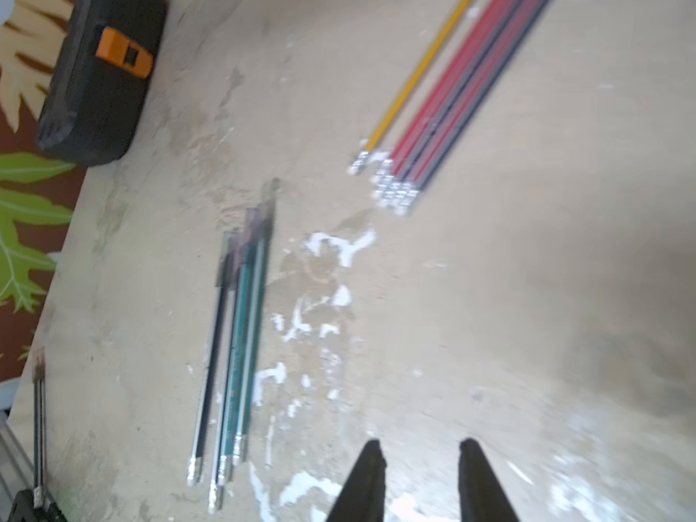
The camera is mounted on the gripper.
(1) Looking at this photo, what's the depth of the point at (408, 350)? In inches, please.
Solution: 8.6 inches
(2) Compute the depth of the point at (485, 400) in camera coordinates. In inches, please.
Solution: 7.2 inches
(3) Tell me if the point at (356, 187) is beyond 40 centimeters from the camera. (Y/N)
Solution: N
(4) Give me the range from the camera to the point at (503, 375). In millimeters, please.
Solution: 179 millimeters
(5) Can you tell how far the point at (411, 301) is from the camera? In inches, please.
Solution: 8.8 inches
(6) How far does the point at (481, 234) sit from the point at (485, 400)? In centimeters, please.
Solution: 8.3 centimeters
